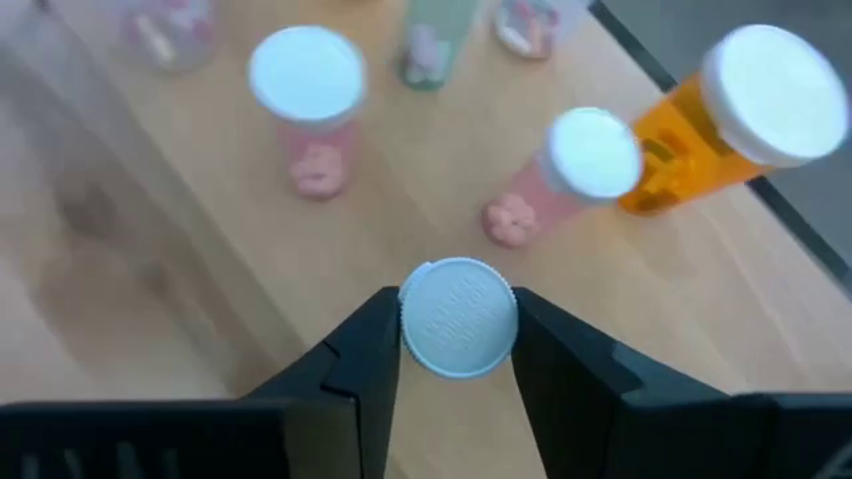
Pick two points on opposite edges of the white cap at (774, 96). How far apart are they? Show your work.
Real size ≈ 4.5 cm
Opposite edges: (744, 27), (804, 163)
Size in pixels = √((804 - 744)² + (163 - 27)²) = 149 px
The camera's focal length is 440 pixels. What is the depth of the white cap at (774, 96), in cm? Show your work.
Depth = focal length × real size / size in pixels = 440 × 4.5 / 149 = 13.3 cm
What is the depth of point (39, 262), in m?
0.175
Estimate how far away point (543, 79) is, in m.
0.194
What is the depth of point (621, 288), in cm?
17.5
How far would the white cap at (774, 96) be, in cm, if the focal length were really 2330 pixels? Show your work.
Depth = focal length × real size / size in pixels = 2330 × 4.5 / 149 = 70.4 cm
